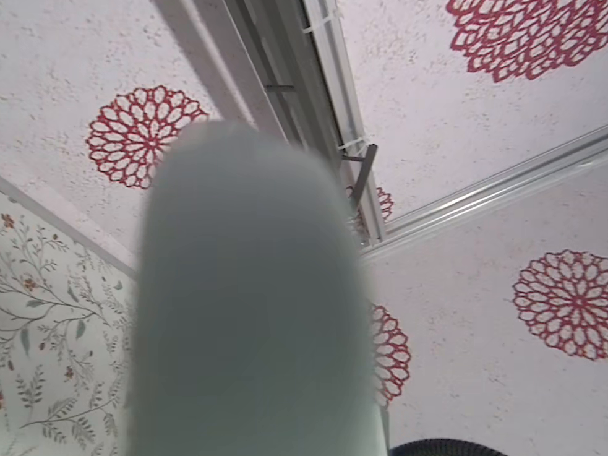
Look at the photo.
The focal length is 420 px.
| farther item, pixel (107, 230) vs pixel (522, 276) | Pixel (522, 276). |
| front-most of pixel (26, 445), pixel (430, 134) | Pixel (26, 445). |
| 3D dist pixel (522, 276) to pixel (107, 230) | 0.716 m. |
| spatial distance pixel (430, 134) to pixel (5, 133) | 0.615 m. |
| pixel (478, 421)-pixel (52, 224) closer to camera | Pixel (52, 224). |
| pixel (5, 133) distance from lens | 0.435 m. |
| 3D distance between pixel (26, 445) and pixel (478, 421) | 0.671 m. |
